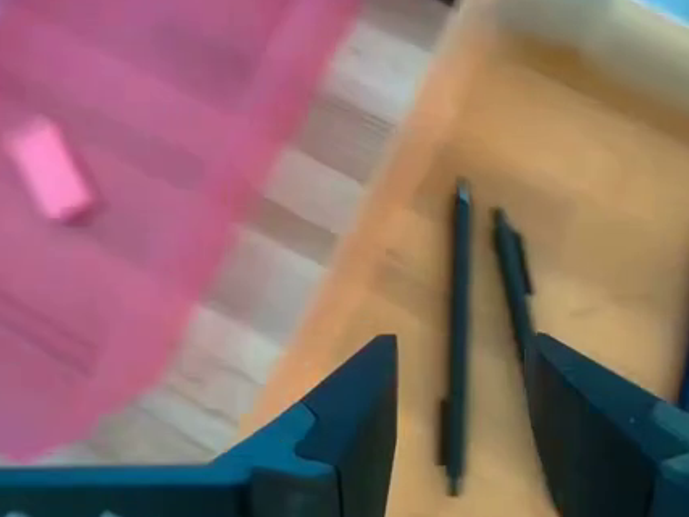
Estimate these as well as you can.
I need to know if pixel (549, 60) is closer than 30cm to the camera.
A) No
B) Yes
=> B
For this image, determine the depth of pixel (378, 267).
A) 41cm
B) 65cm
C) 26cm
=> C
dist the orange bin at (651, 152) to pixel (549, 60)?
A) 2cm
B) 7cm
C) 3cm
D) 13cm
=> B
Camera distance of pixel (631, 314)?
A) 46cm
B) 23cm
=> B
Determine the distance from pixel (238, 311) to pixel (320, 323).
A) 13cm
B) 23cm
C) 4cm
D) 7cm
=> C
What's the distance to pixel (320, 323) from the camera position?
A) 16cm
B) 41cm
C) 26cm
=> C
